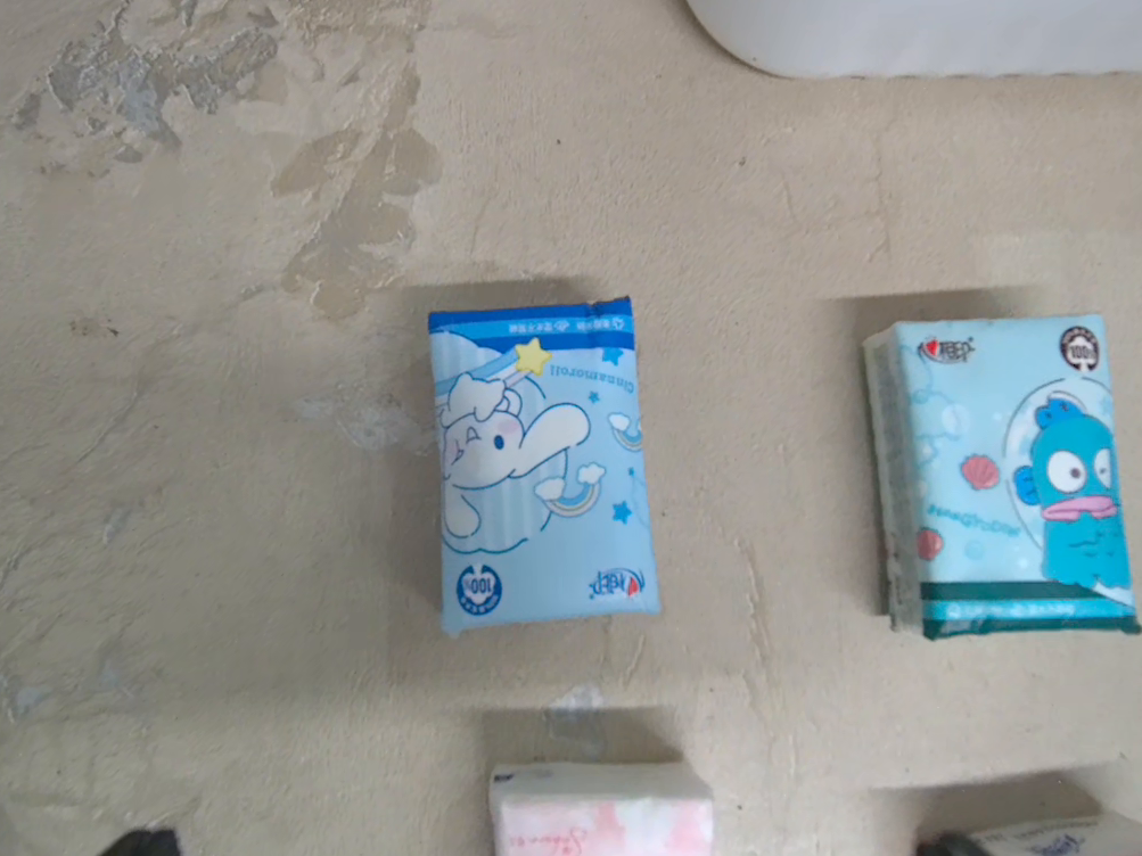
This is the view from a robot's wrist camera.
### Need depth of the tissue pack at column 985, row 393 from the camera. Roughly is fine.
~7 inches

### So how long's the pale blue packet at column 536, row 375? Roughly is fine.
~3 inches

### What's the pale blue packet at column 536, row 375's width? Roughly is fine.
~2 inches

### Work out how far the pale blue packet at column 536, row 375 is from the camera's viewpoint. Roughly is fine.
~7 inches

